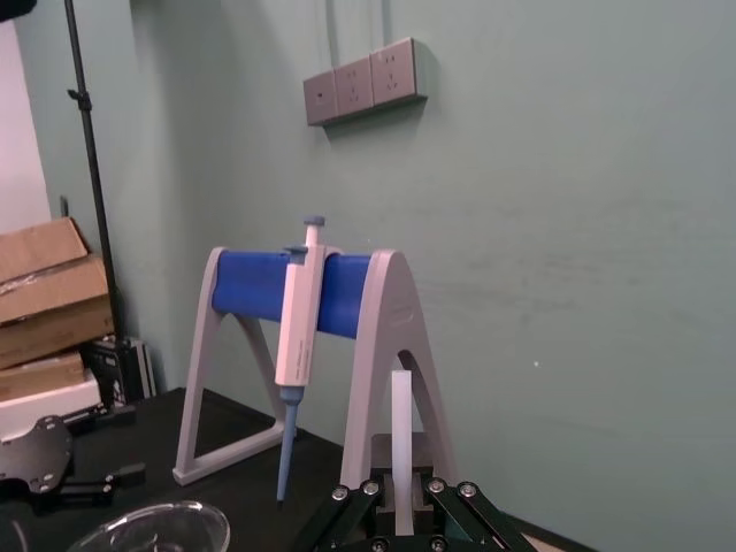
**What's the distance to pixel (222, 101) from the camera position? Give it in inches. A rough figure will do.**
About 44 inches

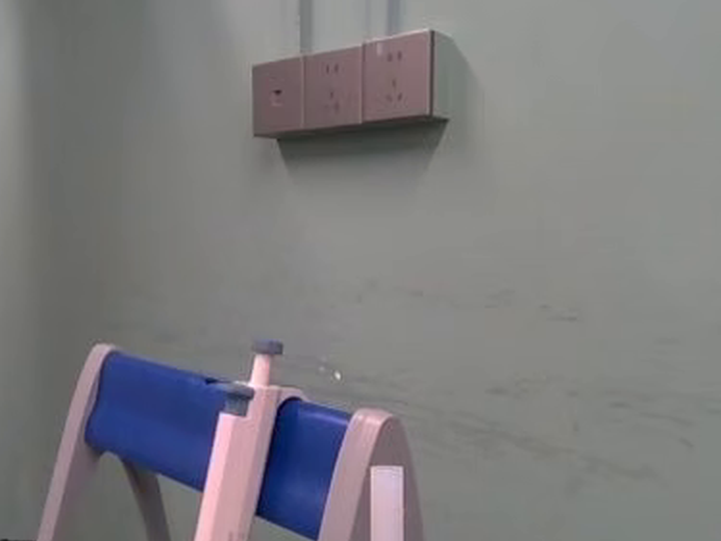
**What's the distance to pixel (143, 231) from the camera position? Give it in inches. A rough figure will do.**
About 45 inches

